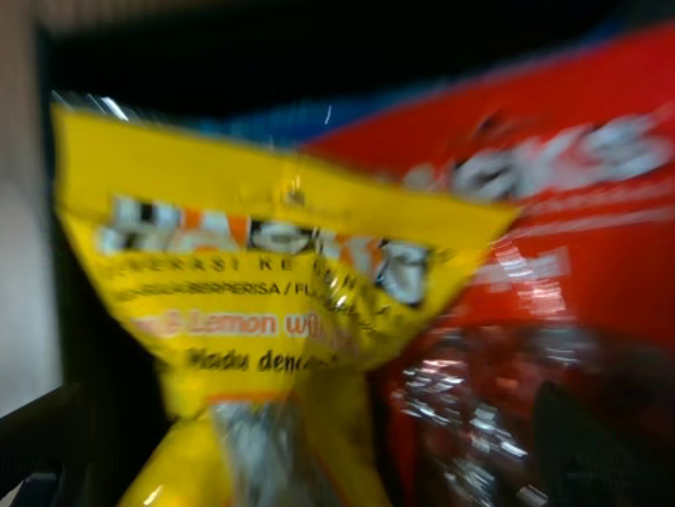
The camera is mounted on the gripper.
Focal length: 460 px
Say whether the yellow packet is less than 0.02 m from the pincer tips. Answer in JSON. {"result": false}
